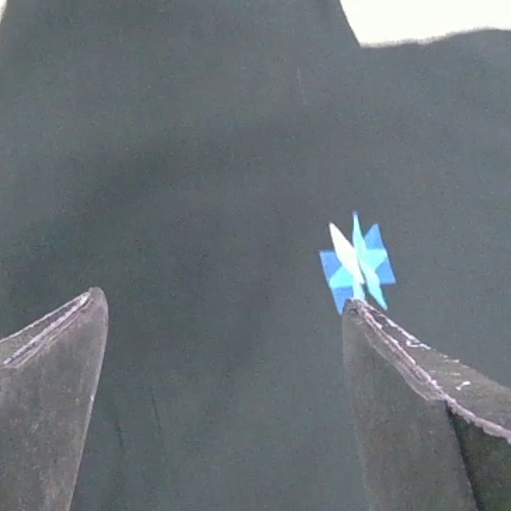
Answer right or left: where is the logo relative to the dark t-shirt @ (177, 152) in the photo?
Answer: Right.
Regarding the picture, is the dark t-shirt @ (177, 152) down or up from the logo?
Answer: Up.
